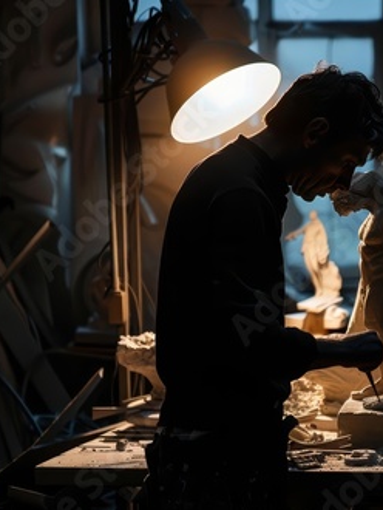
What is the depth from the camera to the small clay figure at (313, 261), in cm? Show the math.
Edges: (302, 225), (339, 299)
Physical size across the view ≈ 33.7 cm
Apparent size = √((339 − 302)² + (299 − 225)²) = 83 px
Focal length ≈ 1250 px
Distance = focal length × physical size / apparent size = 1250 × 33.7 / 83 = 507.5 cm
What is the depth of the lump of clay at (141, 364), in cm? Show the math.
Edges: (146, 331), (159, 400)
Physical size across the view ≈ 23.4 cm
Apparent size = √((159 − 146)² + (400 − 331)²) = 70 px
Distance = focal length × physical size / apparent size = 1250 × 23.4 / 70 = 417.9 cm
